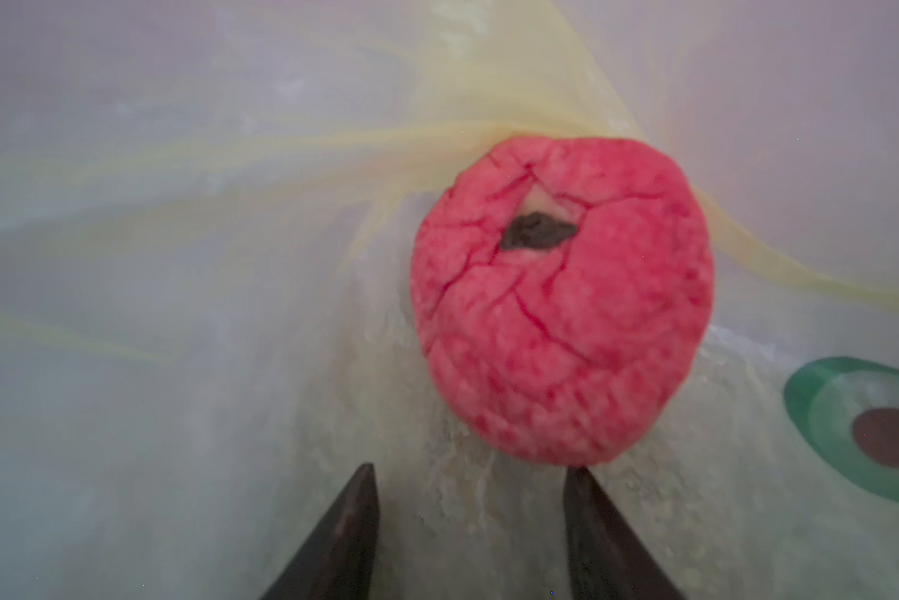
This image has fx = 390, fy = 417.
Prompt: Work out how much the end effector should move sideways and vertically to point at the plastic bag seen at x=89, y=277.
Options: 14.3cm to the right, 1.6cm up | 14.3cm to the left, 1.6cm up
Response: 14.3cm to the left, 1.6cm up

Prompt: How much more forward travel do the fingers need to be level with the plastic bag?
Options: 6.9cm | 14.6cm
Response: 6.9cm

